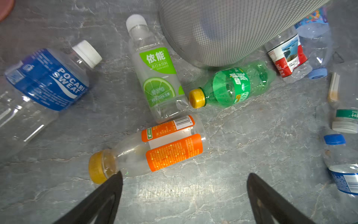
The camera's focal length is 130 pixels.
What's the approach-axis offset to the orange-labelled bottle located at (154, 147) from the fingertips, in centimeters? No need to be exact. 6 cm
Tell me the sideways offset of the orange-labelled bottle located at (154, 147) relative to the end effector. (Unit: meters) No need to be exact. left 0.03 m
